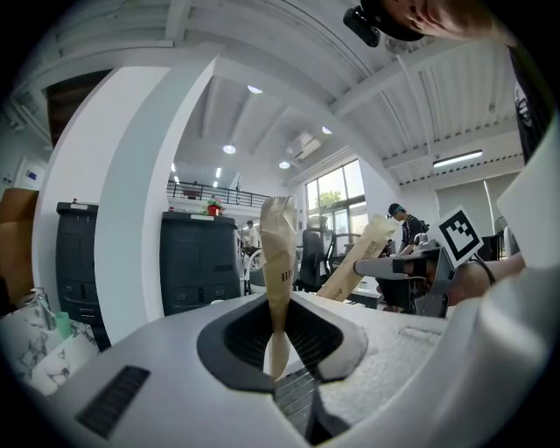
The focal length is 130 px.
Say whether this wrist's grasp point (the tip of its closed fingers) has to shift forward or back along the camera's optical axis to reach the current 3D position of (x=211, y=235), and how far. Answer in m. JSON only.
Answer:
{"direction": "forward", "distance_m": 0.652}

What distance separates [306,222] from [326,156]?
3489 mm

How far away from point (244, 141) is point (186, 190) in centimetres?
349.0

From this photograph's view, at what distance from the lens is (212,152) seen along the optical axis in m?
5.376

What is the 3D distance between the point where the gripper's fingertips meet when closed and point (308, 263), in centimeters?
141.5

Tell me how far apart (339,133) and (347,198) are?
4.336 m

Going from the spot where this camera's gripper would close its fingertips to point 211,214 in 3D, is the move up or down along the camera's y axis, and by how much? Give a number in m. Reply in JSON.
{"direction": "up", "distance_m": 0.112}

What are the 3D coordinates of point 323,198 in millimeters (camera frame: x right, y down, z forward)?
(2221, -1330, 6409)

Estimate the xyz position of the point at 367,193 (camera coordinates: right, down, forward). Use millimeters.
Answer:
(3317, -1162, 4395)

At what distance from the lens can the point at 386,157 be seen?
7.638 ft

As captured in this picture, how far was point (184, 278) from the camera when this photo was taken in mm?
624

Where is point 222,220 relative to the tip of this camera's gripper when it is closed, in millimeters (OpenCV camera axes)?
(-351, -80, 654)

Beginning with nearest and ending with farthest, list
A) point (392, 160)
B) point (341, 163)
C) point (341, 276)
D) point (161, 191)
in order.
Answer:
point (341, 276) < point (161, 191) < point (392, 160) < point (341, 163)

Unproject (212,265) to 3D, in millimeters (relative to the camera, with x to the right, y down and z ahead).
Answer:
(-409, 251, 736)

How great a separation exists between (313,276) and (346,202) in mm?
5033

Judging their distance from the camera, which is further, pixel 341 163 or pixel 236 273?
pixel 341 163

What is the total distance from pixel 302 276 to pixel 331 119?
1978 millimetres

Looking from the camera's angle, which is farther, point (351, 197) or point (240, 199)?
point (240, 199)

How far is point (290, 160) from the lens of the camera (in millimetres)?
6454

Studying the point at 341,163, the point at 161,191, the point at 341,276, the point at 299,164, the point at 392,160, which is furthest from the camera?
the point at 299,164

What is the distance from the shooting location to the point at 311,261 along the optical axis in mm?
1454

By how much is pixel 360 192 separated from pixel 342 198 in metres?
0.885

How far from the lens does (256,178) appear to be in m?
6.795

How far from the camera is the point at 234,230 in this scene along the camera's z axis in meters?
0.901

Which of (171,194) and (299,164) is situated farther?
(299,164)

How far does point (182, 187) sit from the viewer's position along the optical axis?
16.894 feet

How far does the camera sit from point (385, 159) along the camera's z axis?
237.0 centimetres
